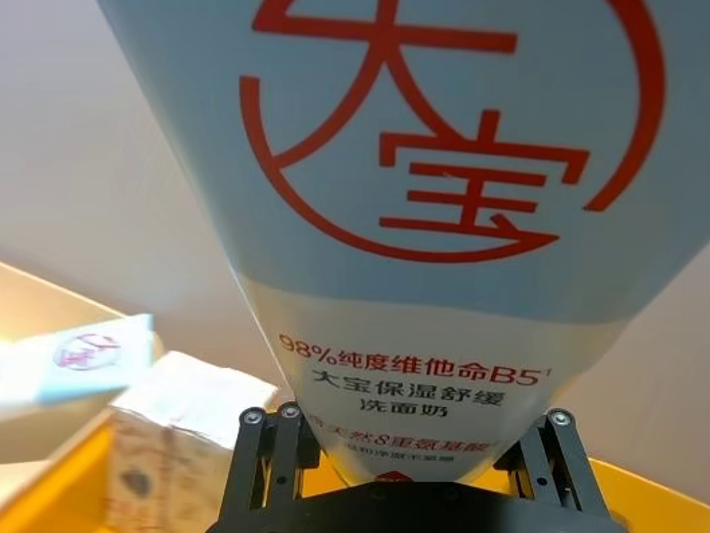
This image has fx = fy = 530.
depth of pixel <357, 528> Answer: 11.2 centimetres.
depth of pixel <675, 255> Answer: 6.3 centimetres.
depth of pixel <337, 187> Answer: 6.0 centimetres.
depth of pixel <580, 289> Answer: 6.8 centimetres.
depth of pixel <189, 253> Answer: 37.2 centimetres.
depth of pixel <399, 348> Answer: 8.1 centimetres.
